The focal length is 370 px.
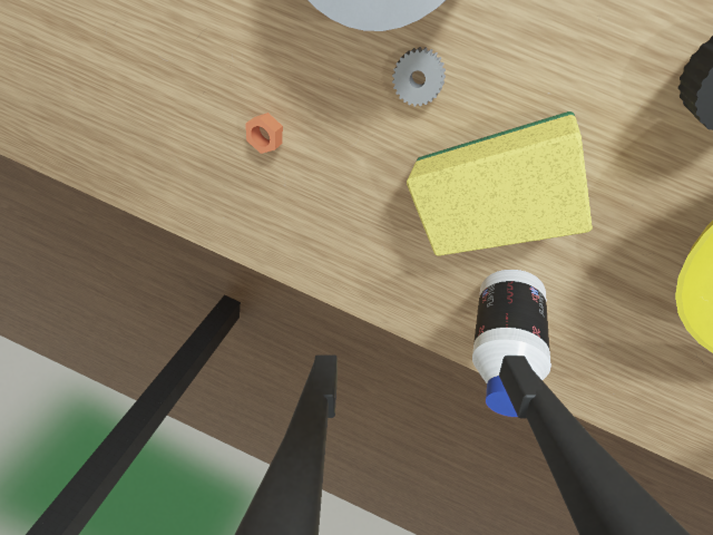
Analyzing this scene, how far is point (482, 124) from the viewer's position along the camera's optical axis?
24.8 cm

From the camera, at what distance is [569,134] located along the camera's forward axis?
203mm

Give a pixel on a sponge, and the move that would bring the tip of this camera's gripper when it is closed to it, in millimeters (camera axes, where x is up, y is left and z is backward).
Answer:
[504, 187], offset (90, -68, -84)

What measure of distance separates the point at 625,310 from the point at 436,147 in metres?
0.21

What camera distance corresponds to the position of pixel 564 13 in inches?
7.85

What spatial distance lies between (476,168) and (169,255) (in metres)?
2.22

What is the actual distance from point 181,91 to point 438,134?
216mm

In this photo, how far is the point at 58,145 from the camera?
0.40 meters

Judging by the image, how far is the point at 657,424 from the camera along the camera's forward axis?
14.92 inches

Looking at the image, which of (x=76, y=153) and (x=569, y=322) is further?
(x=76, y=153)

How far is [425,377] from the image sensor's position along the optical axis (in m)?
2.09

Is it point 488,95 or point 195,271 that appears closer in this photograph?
point 488,95

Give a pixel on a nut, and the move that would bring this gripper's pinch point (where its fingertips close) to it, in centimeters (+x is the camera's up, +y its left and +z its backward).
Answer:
(259,137), offset (14.7, 10.6, -15.6)

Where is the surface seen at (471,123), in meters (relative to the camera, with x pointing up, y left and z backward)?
(0.098, -0.078, -0.250)

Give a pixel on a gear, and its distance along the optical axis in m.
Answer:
(427, 67), 0.229 m

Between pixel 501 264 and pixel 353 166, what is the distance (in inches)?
5.93

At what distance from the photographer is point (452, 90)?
241mm

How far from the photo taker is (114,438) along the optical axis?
1579 millimetres

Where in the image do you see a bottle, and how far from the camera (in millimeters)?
(510,330), 266 millimeters

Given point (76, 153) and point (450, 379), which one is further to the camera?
point (450, 379)

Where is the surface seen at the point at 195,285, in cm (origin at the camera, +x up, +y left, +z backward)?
(-11.2, 98.3, -224.7)
